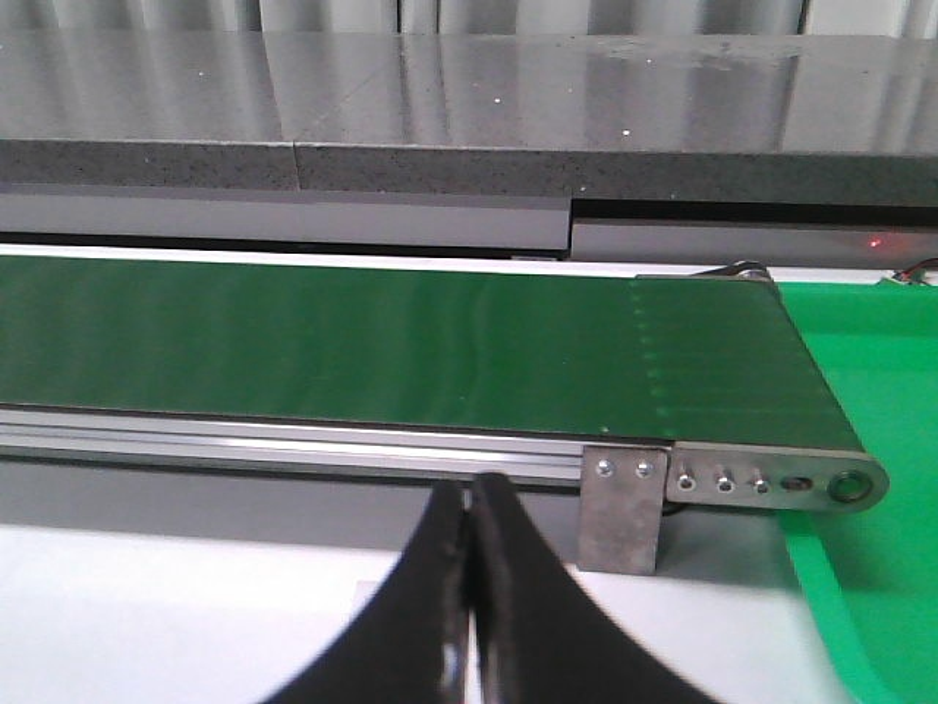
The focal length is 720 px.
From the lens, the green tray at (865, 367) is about 449 millimetres away.
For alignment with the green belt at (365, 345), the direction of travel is left.
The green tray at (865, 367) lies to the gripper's right.
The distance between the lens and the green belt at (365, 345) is 354 millimetres.
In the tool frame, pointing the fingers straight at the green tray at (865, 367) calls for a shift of 247 millimetres to the right and 105 millimetres down.
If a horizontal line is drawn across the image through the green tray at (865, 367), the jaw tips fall below it.
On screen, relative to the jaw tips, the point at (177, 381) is higher.
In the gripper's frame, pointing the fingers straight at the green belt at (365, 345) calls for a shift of 51 millimetres to the left and 57 millimetres down.
